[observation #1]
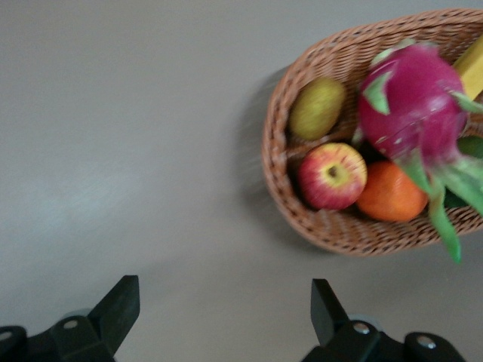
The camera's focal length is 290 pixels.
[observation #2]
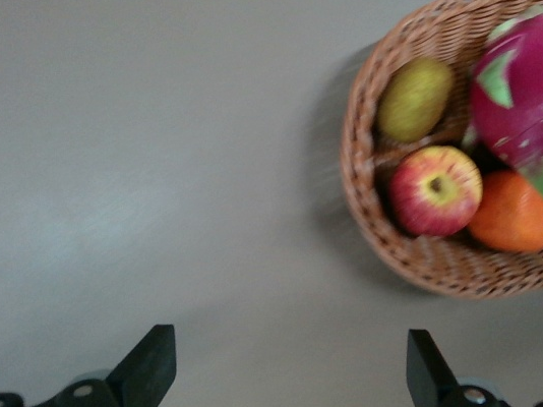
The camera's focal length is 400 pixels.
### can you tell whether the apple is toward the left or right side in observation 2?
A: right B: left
A

